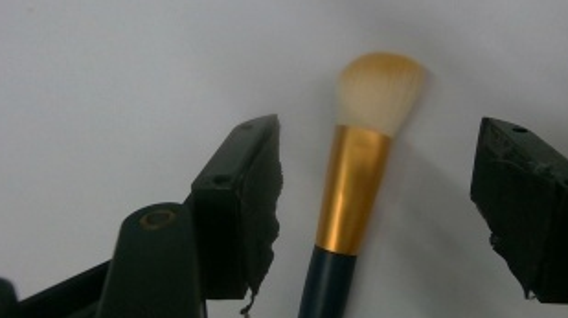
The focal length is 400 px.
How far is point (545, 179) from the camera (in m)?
0.075
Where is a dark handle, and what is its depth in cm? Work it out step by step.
Pixel: (331, 269)
Opposite edges: (302, 296), (344, 307)
Apparent size = √((344 - 302)² + (307 - 296)²) = 43 px
Physical size ≈ 1.6 cm
Depth = focal length × physical size / apparent size = 400 × 1.6 / 43 = 14.9 cm
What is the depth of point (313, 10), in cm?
17.0
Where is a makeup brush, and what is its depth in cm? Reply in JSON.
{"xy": [379, 81], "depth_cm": 14.5}
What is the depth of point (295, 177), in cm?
16.2
